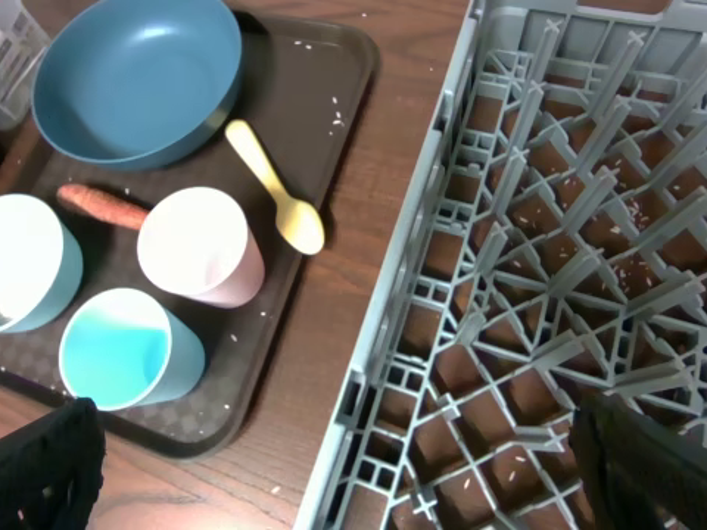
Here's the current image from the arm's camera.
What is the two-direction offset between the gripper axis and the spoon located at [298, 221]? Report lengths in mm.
left by 26, then down by 58

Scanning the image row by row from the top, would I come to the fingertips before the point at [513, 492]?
Yes.

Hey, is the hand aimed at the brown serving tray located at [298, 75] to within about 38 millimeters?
No.

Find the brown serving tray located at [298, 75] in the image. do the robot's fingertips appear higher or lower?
Lower.

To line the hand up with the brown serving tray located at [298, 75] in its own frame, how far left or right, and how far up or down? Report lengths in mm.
left by 32, then up by 44

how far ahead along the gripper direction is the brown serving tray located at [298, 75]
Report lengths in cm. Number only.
42.0

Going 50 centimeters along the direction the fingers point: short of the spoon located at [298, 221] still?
No.

